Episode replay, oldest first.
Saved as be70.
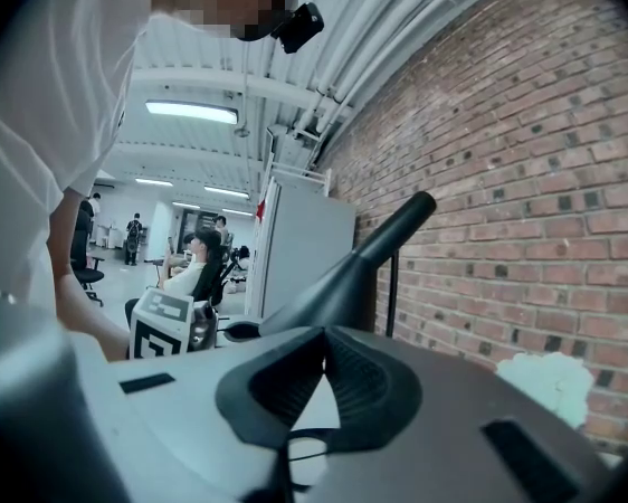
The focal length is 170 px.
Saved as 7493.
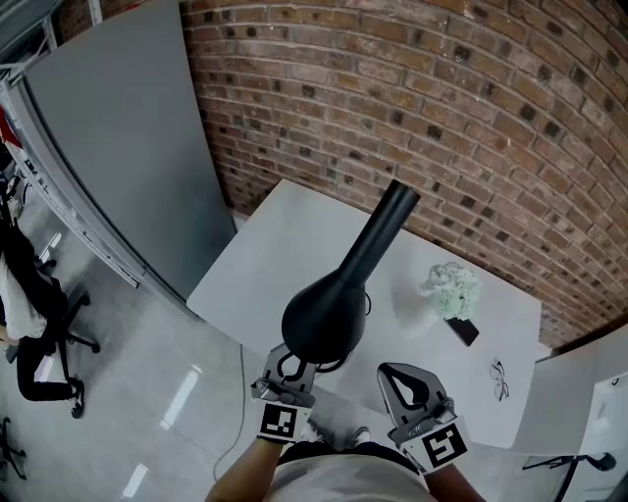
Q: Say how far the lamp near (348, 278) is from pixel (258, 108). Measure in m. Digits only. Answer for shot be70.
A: 2.49
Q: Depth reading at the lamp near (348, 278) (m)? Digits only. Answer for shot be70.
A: 0.21
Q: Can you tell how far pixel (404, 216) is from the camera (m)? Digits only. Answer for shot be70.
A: 0.22
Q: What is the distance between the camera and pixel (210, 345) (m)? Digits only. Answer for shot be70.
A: 0.16
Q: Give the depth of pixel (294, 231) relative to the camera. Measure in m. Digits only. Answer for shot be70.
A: 0.90
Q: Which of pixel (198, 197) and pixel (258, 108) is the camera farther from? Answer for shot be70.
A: pixel (198, 197)
